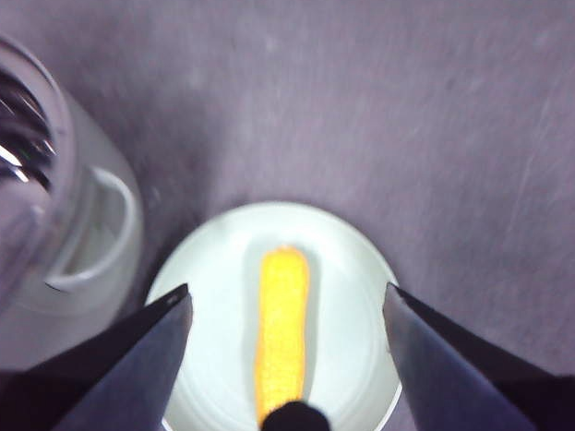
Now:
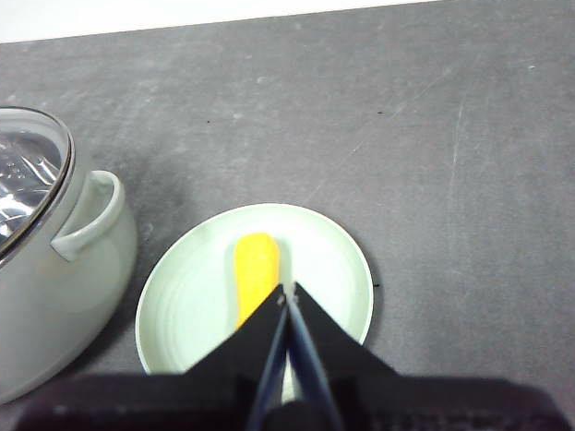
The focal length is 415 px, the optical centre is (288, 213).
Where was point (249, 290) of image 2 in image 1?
[275, 331]
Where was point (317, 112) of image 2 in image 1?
[372, 63]
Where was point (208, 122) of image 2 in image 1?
[232, 45]
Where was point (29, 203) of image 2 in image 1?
[5, 147]
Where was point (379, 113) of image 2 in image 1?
[448, 85]
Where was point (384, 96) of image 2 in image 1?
[459, 59]
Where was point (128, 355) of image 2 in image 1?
hidden
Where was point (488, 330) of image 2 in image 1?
hidden
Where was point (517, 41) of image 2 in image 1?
out of view
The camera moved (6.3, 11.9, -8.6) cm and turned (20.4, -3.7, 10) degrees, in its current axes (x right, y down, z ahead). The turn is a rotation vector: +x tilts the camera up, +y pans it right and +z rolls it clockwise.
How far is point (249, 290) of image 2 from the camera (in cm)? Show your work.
Match in image 1: (275, 331)
Lens distortion: small
With the camera's turn undone = (275, 331) rotated by (-20.4, 3.7, -10) degrees = (341, 515)
Shift in y = 515 − 290 = 225 px
Pixels from centre = 515 − 213 = 302 px
Depth = (focal length × move down − pixels from centre × move ahead) / shift = (415 × 11.9 − 302 × (-8.6)) / 225 = (4938.5 − (-2597.2)) / 225 = 7535.7 / 225 = 33.5 cm
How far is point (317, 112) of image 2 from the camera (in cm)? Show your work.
Match in image 1: (372, 63)
Lens distortion: small
With the camera's turn undone = (372, 63) rotated by (-20.4, 3.7, -10) degrees = (380, 202)
Shift in y = 202 − 112 = 90 px
Pixels from centre = 202 − 213 = -11 px
Depth = (focal length × move down − pixels from centre × move ahead) / shift = (415 × 11.9 − (-11) × (-8.6)) / 90 = (4938.5 − 94.6) / 90 = 4843.9 / 90 = 53.8 cm
